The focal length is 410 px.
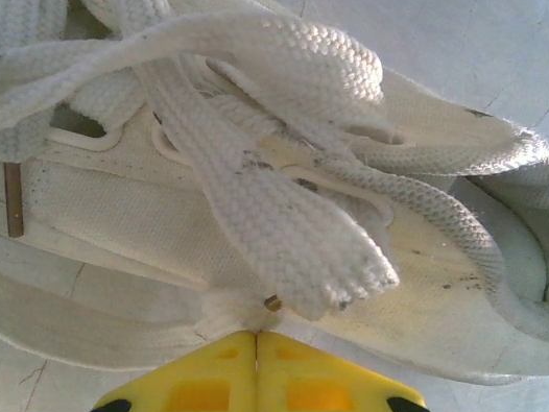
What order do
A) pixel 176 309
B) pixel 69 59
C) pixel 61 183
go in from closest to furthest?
1. pixel 69 59
2. pixel 61 183
3. pixel 176 309

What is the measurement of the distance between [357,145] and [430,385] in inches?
5.58

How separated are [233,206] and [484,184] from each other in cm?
10.8

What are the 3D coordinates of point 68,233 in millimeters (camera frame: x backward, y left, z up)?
(-96, 50, -7)

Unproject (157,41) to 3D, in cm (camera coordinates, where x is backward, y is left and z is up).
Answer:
(-6.6, 1.9, 2.7)

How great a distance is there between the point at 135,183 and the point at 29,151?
2.4cm

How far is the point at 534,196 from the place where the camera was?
12.0cm

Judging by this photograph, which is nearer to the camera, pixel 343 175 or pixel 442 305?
pixel 343 175

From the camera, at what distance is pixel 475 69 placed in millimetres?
202

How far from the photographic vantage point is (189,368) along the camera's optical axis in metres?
0.07

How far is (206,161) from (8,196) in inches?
1.93

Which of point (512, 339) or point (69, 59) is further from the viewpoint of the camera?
point (512, 339)

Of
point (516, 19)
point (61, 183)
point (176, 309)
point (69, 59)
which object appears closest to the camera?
point (69, 59)

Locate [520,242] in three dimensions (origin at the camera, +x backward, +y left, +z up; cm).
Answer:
(-15.3, -8.9, -1.3)

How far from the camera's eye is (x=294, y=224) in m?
0.07

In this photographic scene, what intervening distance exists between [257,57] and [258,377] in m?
0.06

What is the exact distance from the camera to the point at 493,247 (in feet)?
0.26

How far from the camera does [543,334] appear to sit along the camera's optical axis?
0.352 ft

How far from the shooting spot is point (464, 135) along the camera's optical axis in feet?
0.31

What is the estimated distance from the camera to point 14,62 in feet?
0.23

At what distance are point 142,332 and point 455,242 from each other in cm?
9.8

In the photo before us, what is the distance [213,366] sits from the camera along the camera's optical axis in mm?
74
